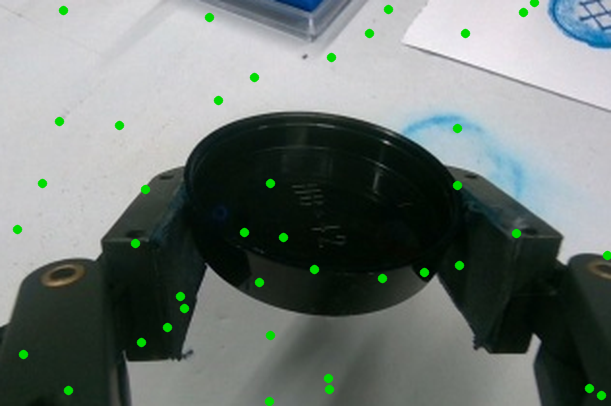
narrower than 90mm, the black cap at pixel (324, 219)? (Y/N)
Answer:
Y
